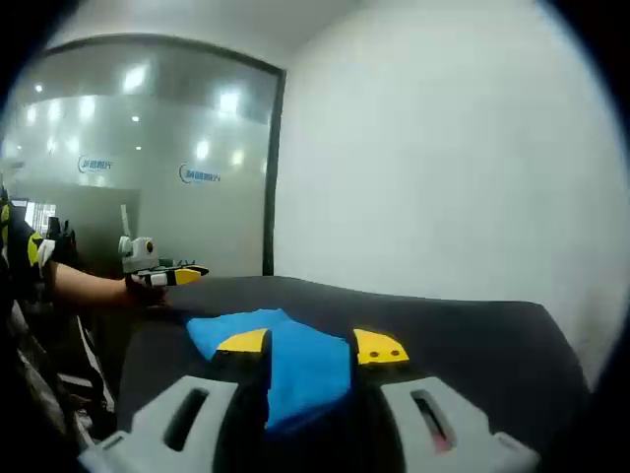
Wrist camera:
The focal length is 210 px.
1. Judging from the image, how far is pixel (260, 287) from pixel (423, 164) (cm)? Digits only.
71.2
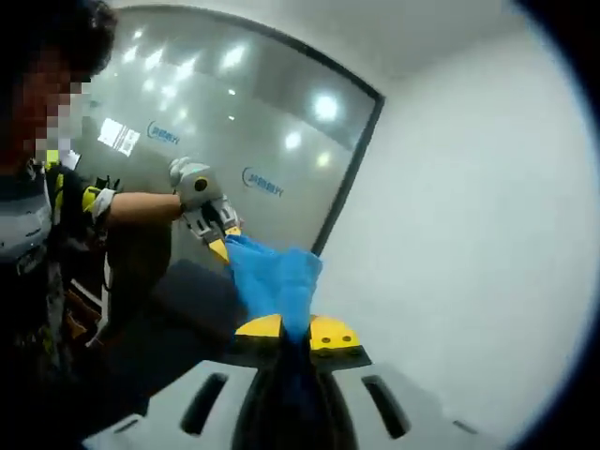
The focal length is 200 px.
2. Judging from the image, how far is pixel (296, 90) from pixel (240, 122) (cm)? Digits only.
41.2
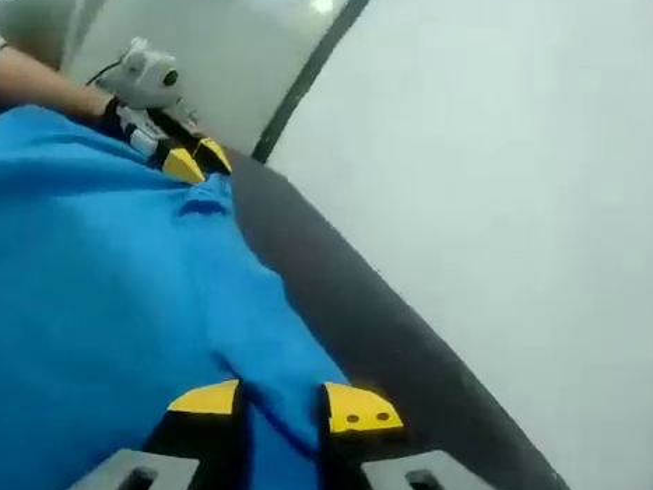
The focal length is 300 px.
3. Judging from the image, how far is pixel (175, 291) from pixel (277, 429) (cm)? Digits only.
9.0
